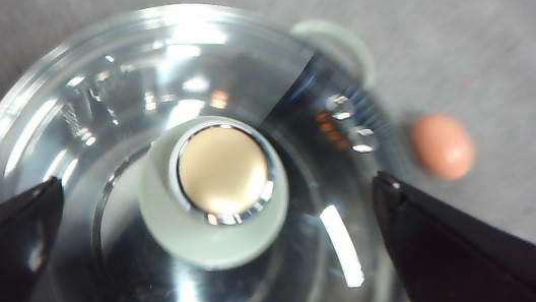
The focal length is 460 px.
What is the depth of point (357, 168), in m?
0.29
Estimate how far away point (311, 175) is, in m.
0.32
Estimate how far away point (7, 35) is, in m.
0.42
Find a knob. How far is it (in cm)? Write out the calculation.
Pixel: (222, 188)
Edge pixels: (192, 136), (253, 205)
Size in the image = sqrt((253 - 192)^2 + (205 - 136)^2) = 92 px
Actual size ≈ 3.9 cm
Depth = focal length * actual size / size in the image = 460 * 3.9 / 92 = 19.5 cm
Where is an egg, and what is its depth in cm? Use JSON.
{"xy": [443, 146], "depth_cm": 39.7}
